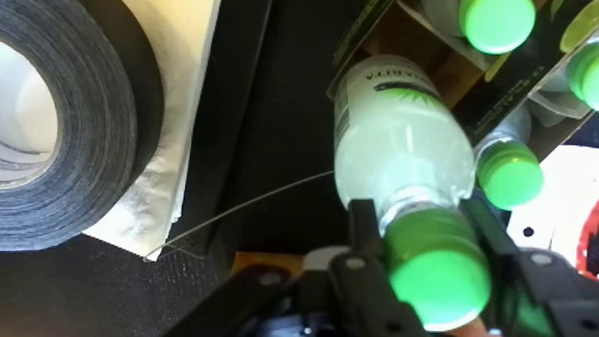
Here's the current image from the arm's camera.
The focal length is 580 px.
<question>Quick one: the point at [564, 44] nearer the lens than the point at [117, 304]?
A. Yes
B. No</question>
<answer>A</answer>
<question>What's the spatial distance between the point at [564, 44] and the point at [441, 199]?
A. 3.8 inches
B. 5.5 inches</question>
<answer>A</answer>
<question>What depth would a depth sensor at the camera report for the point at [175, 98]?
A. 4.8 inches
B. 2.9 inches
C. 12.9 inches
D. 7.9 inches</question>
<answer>C</answer>
